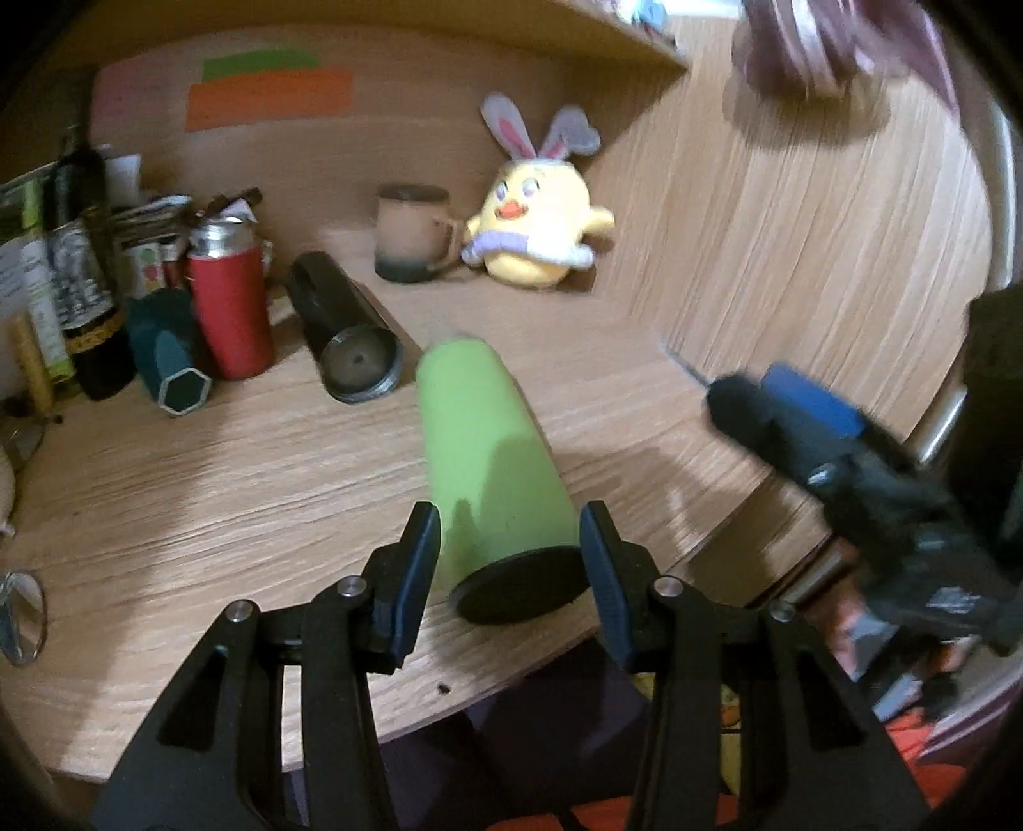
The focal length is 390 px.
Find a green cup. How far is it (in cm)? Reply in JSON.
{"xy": [509, 520], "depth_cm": 13.9}
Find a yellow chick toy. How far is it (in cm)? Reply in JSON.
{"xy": [527, 232], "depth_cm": 43.6}
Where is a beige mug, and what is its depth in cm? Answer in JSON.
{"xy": [417, 232], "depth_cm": 41.1}
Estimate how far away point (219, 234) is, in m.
0.20
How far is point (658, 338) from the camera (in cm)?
46.5
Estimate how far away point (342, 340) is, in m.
0.24
